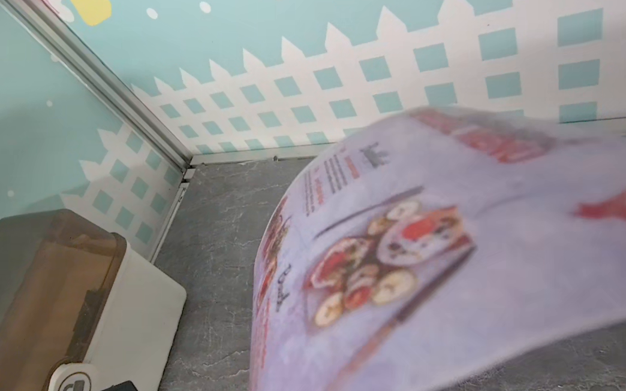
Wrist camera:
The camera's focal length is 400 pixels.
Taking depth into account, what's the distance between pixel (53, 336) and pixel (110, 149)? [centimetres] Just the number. 36.0
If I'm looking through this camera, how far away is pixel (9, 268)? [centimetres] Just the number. 37.7
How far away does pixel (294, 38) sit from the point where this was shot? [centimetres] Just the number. 48.3
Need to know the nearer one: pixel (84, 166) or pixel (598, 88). pixel (598, 88)
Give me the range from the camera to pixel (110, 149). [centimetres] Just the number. 64.3
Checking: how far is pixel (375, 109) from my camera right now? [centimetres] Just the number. 54.2
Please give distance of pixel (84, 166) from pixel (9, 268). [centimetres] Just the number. 25.7
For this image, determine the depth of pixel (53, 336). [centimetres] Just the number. 35.9
